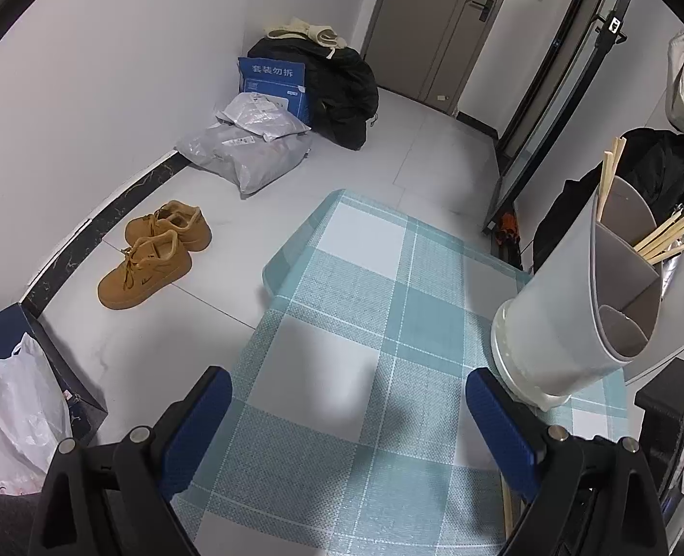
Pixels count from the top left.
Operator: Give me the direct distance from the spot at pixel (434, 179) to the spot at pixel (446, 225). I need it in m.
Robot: 0.32
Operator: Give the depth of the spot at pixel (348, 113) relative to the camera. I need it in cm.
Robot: 108
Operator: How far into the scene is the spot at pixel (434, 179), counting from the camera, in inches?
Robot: 50
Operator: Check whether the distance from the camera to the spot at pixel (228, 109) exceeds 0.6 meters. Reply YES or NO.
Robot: YES
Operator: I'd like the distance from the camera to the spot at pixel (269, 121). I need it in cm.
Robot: 95
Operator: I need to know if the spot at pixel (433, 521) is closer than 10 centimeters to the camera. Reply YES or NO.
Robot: NO
